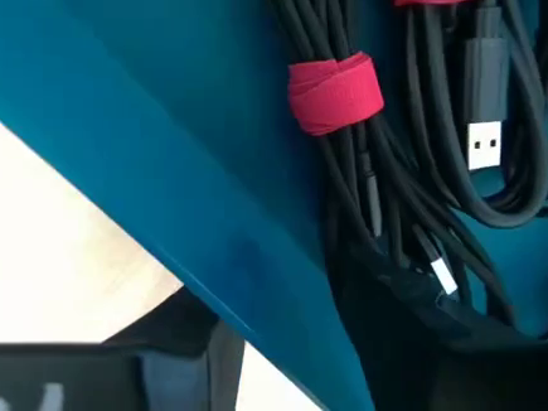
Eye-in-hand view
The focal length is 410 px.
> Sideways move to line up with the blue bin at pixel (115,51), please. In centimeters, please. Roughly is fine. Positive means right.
-5
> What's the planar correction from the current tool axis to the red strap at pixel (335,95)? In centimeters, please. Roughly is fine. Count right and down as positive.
1, -4
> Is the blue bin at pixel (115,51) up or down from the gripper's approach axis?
up
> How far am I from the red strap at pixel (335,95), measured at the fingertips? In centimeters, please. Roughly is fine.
4
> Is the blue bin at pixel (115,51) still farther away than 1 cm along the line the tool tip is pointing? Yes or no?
yes
